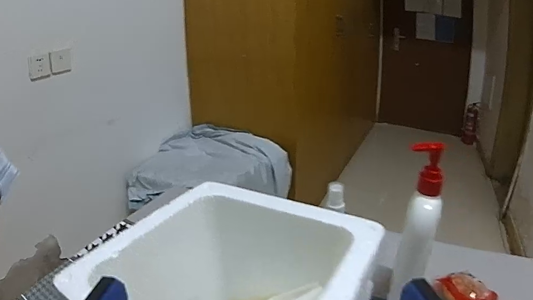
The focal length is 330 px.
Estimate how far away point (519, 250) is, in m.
1.364
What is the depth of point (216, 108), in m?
1.623
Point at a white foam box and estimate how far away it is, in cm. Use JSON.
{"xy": [222, 245], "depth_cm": 31.1}
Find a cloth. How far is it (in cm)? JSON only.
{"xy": [197, 155], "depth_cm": 145.6}
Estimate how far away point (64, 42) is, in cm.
95.4
